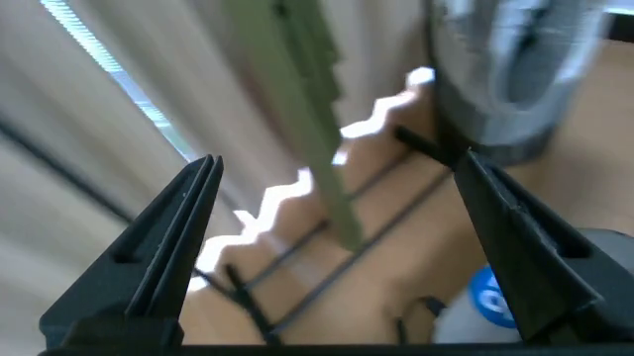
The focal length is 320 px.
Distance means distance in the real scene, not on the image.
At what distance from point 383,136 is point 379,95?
164mm

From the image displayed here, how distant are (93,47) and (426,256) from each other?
88.4 cm

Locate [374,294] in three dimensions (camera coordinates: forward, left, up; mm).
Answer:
(848, -158, -309)

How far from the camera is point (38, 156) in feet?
1.335

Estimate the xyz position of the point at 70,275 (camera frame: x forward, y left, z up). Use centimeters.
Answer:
(71.4, 54.5, -22.1)

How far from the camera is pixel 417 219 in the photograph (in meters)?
0.950

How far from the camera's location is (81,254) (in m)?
0.704

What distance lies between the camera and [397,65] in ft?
3.416

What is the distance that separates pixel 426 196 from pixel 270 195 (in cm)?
47.2

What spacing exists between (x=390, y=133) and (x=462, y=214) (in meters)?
0.388

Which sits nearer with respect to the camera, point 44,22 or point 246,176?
point 44,22

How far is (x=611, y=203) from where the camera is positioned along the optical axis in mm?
853

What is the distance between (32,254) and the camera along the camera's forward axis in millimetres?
637

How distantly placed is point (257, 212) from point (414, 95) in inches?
27.85

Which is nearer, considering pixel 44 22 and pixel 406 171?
pixel 44 22

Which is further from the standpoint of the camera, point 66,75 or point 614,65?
point 614,65

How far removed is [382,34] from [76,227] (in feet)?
2.960

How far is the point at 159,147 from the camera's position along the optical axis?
0.724 m

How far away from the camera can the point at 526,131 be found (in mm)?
804

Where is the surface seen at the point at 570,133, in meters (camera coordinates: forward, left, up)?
(0.992, -0.787, 0.133)

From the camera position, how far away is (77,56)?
55.1cm
